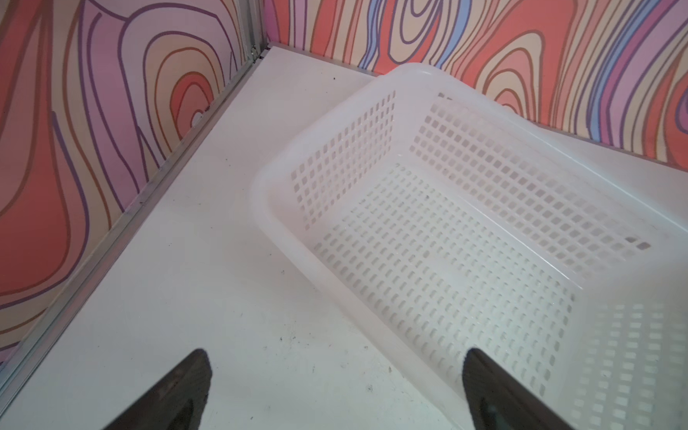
Query: What's the camera's distance to the spot at <523, 98>?
Result: 46.8 cm, roughly.
Query: What's the depth of the spot at <100, 308> in this frame?
Result: Approximately 23.7 cm.
Query: I want to know how far the spot at <523, 98> is from the spot at <442, 281>.
Result: 37.4 cm or so.
Query: Any idea how far the spot at <558, 85> is from the spot at <499, 255>?
Result: About 31.7 cm apart.
Query: Distance from the spot at <226, 158> to the spot at <605, 204>?
Result: About 42.7 cm.
Query: How far away does the spot at <442, 281> sit from the point where this was shot?
Result: About 29.6 cm.
Query: quick q: the spot at <226, 158> under 19 cm from the cam? Write 1 for yes and 0 for no.
Result: 0
